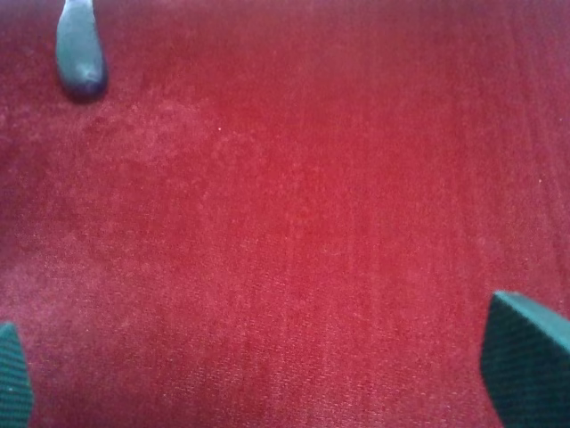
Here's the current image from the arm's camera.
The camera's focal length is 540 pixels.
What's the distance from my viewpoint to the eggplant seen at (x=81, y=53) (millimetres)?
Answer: 501 millimetres, roughly.
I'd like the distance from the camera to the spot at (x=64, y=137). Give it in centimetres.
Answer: It's roughly 49.2 centimetres from the lens.
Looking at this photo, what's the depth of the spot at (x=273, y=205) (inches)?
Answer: About 17.3 inches.
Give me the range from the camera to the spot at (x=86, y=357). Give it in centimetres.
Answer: The depth is 38.0 centimetres.
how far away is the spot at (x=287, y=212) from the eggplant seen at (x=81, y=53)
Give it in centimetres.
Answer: Around 24.7 centimetres, point to point.
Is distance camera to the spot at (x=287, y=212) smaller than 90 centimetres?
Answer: yes
